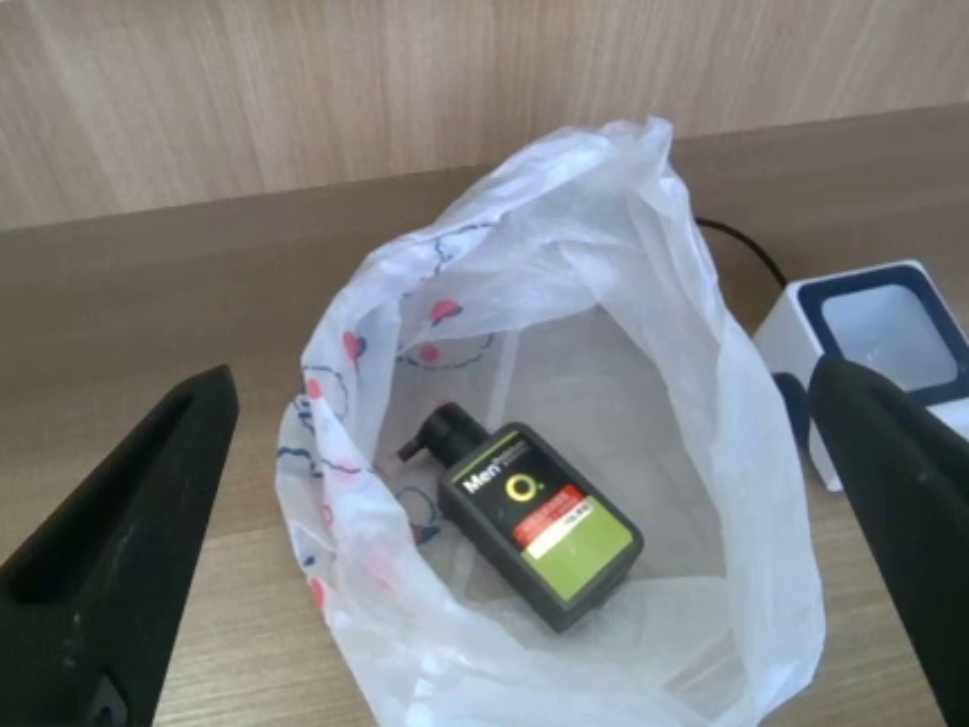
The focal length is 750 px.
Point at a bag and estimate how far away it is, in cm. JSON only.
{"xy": [532, 313], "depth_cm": 46.5}
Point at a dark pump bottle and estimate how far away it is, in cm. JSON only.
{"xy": [543, 523], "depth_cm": 36.7}
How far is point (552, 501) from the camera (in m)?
0.372
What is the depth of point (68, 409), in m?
0.439
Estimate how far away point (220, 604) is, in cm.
38.2
